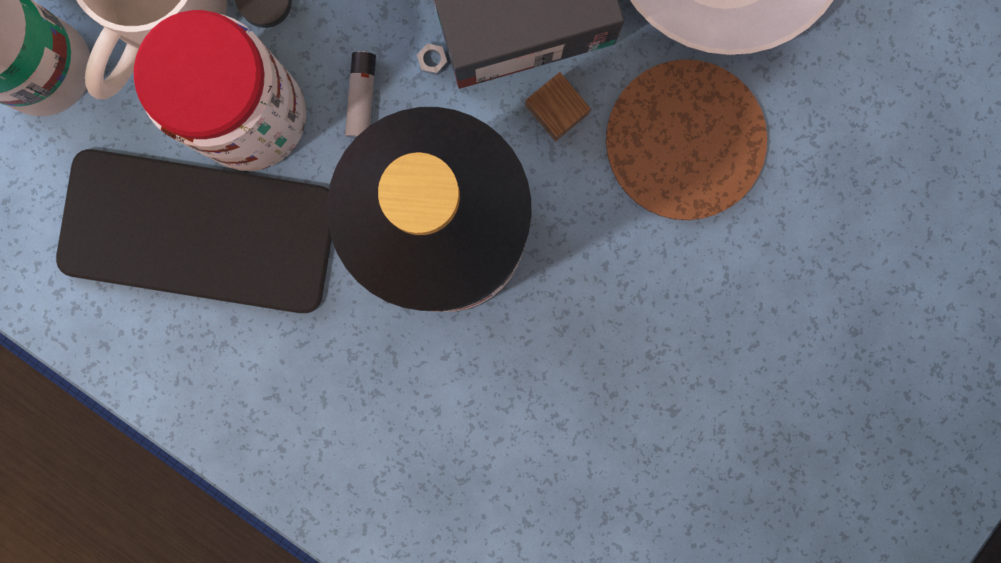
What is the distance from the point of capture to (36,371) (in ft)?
5.195

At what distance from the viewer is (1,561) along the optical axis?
1020 mm

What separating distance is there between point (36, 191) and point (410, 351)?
0.243m

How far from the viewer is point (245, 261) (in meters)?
0.819

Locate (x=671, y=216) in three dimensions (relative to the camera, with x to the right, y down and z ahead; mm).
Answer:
(101, -38, 823)

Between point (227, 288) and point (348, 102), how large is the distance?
0.430 ft

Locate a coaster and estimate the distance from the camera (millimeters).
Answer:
[686,139], 824 millimeters

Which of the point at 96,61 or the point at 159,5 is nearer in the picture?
the point at 96,61

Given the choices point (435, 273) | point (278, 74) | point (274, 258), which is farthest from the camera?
point (274, 258)

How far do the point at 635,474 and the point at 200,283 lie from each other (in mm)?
282

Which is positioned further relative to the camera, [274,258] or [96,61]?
[274,258]

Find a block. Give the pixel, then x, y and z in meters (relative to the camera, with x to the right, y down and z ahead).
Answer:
(557, 106), at (0.033, -0.102, 0.806)

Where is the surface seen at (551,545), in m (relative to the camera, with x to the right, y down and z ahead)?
(0.030, 0.157, 0.823)

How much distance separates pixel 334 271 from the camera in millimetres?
827

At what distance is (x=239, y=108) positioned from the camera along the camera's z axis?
0.681m

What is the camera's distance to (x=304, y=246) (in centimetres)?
81.9

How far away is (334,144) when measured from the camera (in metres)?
0.828

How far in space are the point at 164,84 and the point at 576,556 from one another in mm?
364

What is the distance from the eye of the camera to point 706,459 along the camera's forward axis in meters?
0.824
